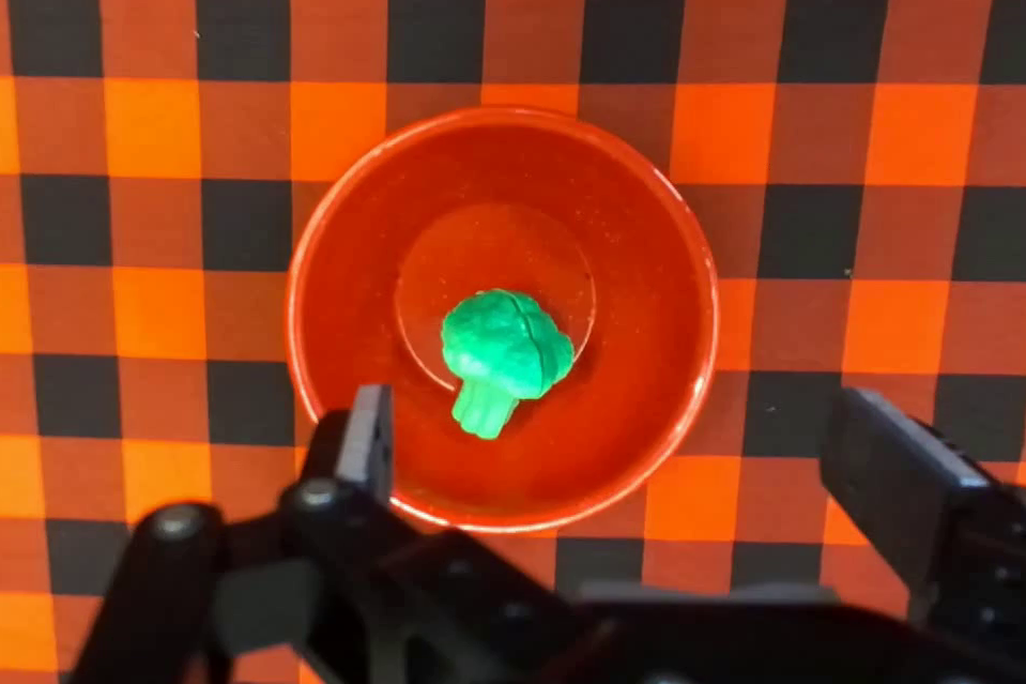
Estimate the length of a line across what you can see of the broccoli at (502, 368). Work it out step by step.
Physical span: about 4.7 cm
Opposite edges: (452, 310), (530, 400)
Apparent span = sqrt((530 - 452)^2 + (400 - 310)^2) = 119 px
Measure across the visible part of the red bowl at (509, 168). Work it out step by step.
Physical span: about 16.2 cm
Opposite edges: (354, 163), (656, 469)
Apparent span = sqrt((656 - 354)^2 + (469 - 163)^2) = 430 px
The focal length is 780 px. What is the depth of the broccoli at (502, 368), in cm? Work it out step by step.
Depth = focal length * physical span / apparent span = 780 * 4.7 / 119 = 30.8 cm
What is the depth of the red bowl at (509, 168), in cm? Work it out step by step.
Depth = focal length * physical span / apparent span = 780 * 16.2 / 430 = 29.4 cm
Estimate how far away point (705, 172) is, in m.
0.338
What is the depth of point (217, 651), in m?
0.104
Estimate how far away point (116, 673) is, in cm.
8.2
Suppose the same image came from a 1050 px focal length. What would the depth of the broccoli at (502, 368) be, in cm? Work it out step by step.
Depth = focal length * physical span / apparent span = 1050 * 4.7 / 119 = 41.5 cm
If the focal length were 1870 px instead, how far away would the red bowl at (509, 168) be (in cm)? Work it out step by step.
Depth = focal length * physical span / apparent span = 1870 * 16.2 / 430 = 70.5 cm
